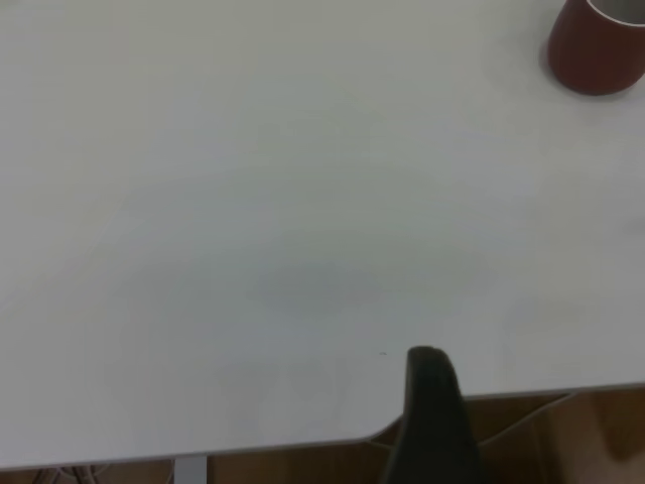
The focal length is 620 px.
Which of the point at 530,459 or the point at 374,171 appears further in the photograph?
the point at 530,459

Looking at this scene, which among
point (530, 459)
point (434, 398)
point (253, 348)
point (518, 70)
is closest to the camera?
point (434, 398)

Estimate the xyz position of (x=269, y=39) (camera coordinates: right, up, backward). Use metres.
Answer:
(-0.056, 0.197, -0.584)

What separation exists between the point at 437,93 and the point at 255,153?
17.3 cm

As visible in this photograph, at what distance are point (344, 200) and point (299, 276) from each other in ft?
0.254

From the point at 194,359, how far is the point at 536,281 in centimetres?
27.1

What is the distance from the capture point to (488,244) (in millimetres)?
499

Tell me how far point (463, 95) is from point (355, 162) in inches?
4.72

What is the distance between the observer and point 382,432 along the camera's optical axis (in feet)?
1.458

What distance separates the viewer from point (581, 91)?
0.545 metres

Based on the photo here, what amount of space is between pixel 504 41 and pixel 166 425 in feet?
1.462

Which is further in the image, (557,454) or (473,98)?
(557,454)

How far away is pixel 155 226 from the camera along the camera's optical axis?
1.668ft

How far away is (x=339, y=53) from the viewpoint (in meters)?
0.577

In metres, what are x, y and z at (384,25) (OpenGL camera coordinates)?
(0.052, 0.213, -0.589)

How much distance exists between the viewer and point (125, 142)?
54.0cm

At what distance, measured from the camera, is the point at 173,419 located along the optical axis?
0.448m

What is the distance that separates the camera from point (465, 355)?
46.4cm

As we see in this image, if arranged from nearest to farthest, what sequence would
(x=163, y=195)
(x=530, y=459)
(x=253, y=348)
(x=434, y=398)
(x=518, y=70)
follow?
(x=434, y=398)
(x=253, y=348)
(x=163, y=195)
(x=518, y=70)
(x=530, y=459)

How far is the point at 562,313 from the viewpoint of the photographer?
476 millimetres

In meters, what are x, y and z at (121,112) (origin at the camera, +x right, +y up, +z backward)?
(-0.185, 0.122, -0.553)

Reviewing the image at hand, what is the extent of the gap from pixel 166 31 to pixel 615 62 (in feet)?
1.296

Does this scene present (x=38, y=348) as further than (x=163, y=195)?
No
